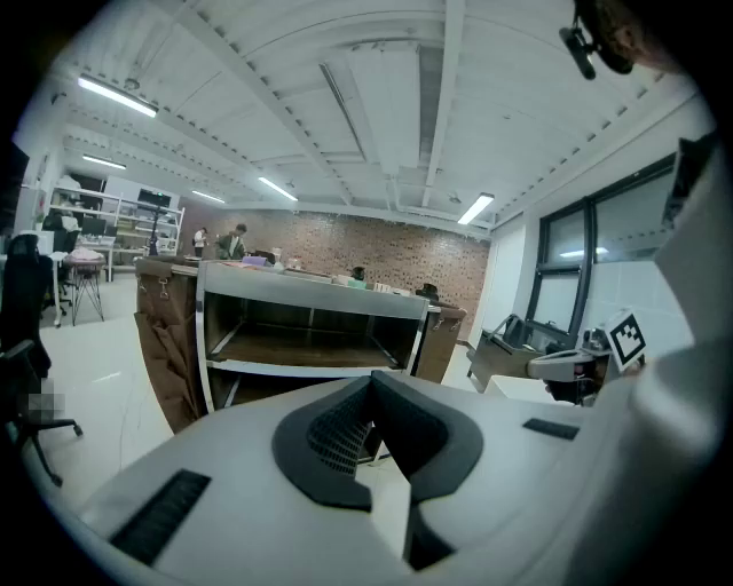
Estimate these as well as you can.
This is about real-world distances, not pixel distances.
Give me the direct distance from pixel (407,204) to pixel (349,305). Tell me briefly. Close to 3.55 metres.
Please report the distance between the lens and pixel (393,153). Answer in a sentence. I'd say 1.67 metres.
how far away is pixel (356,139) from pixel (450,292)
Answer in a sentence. That's roughly 3.32 metres.
